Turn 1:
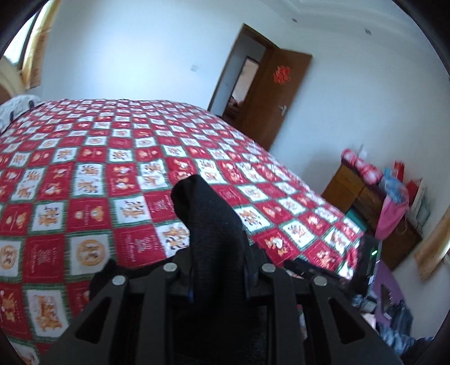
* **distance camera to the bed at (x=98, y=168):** 15 inches
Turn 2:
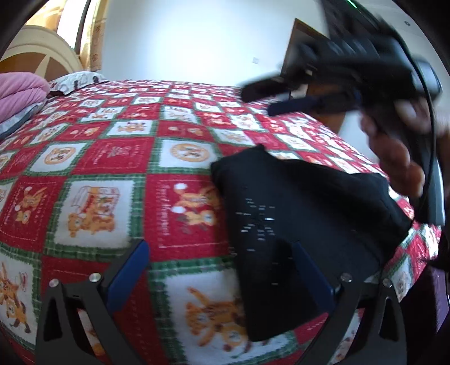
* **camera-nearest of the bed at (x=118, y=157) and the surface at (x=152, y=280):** The surface at (x=152, y=280)
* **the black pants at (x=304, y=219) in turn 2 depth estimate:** 5 inches
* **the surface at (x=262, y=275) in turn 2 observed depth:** 4 inches
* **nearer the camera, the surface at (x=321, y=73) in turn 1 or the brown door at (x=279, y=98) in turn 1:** The surface at (x=321, y=73) in turn 1
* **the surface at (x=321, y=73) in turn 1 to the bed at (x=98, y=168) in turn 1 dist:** 110 inches
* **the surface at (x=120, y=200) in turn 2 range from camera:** 5 inches
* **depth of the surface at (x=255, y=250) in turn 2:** 4 inches
